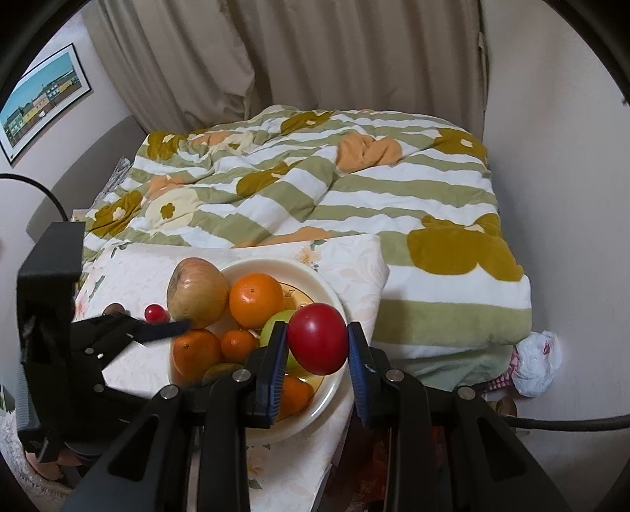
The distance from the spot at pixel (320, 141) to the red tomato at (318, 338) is 0.857 meters.
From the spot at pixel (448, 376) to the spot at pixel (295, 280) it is 0.405 meters.
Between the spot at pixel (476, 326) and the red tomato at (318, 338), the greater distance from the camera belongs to the spot at pixel (476, 326).
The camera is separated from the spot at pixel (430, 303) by 0.353 meters.
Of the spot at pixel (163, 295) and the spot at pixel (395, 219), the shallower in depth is the spot at pixel (163, 295).
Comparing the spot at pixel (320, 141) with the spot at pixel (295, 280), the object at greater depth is the spot at pixel (320, 141).
